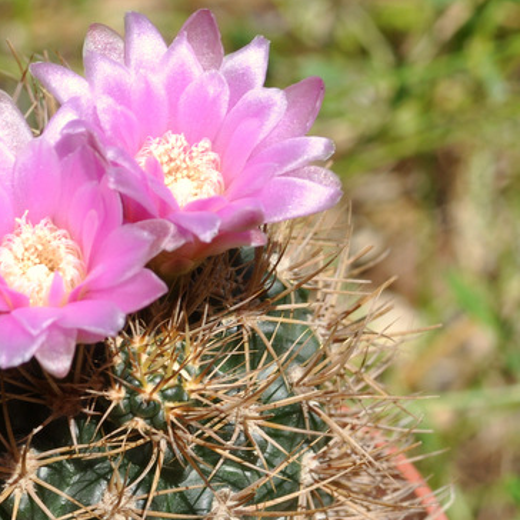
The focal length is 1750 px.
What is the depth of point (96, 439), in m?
0.222
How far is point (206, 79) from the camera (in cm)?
22.1
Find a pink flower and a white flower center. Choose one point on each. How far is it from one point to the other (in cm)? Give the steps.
Pink flower: pixel (197, 133), depth ≈ 22.3 cm
White flower center: pixel (39, 259), depth ≈ 21.5 cm
Gap across the image ≈ 2.6 cm
Depth gap = 22.3 − 21.5 = 0.8 cm
Distance = √(gap across the image² + depth gap²) = √(2.6² + 0.8²) = 2.7 cm
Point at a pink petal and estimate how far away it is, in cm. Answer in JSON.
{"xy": [300, 193], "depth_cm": 21.2}
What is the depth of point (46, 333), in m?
0.202
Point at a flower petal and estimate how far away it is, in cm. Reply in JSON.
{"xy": [3, 119], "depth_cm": 22.4}
